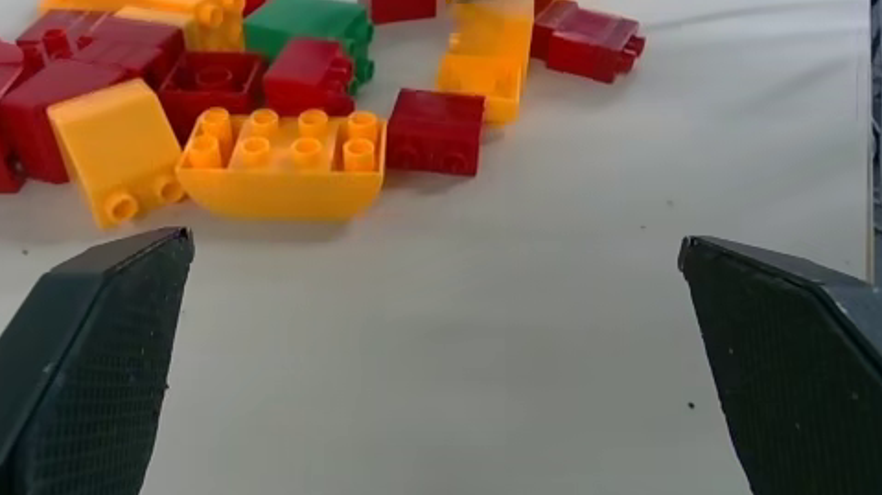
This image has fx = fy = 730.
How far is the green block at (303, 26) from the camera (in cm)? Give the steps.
Actual size ≈ 4.7 cm
Edges: (260, 8), (367, 53)
Apparent size = sqrt((367 - 260)^2 + (53 - 8)^2) = 116 px
Distance = focal length * actual size / apparent size = 730 * 4.7 / 116 = 29.6 cm
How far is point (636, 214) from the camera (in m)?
0.231
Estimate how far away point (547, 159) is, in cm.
25.5
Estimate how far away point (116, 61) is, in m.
0.239
